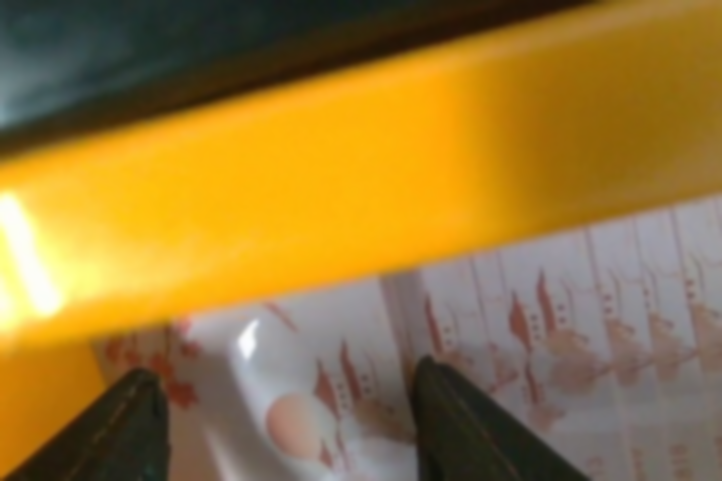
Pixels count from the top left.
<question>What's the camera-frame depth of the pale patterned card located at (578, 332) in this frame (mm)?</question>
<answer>94</answer>
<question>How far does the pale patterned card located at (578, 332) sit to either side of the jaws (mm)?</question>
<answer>47 right</answer>
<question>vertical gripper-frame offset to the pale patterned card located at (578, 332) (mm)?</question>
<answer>11 up</answer>
